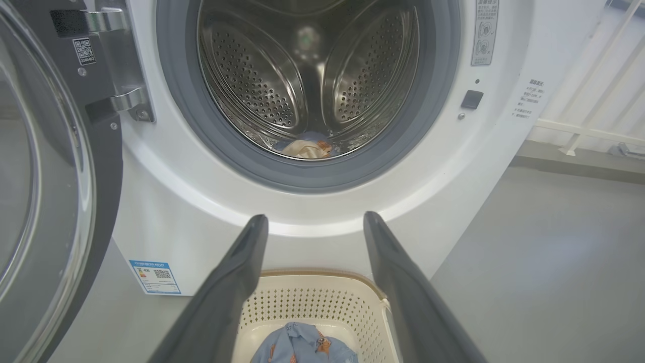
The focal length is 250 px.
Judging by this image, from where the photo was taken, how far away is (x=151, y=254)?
1.345ft

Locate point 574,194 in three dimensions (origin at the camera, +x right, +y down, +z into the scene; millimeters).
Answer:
(1152, 79, 1061)

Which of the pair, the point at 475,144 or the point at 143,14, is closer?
the point at 143,14

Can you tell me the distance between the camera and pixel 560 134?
1.26 metres

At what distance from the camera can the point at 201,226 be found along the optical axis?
38.0 centimetres

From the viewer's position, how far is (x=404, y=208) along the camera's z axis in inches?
15.32

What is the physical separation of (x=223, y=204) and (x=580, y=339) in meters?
0.82

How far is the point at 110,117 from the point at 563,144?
1.84 m

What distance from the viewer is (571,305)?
0.59m

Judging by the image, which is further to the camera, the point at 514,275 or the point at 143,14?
the point at 514,275

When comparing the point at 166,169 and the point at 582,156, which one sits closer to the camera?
the point at 166,169

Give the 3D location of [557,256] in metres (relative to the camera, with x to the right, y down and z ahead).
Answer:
(0.732, 0.246, 0.728)

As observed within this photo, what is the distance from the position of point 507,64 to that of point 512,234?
72.7cm

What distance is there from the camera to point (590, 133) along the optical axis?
1.17m

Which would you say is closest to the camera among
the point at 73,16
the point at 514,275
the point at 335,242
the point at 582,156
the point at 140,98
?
the point at 73,16

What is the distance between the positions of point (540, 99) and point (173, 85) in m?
0.44

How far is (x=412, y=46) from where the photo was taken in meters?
0.29

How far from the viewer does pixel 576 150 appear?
4.106ft

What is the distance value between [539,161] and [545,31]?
4.237 feet

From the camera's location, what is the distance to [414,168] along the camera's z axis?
0.37 meters

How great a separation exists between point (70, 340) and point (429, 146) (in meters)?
0.69

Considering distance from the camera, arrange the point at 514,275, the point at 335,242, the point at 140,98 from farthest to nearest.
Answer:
the point at 514,275, the point at 335,242, the point at 140,98

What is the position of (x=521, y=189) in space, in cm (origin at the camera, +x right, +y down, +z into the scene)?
(86.9, 5.4, 103.7)
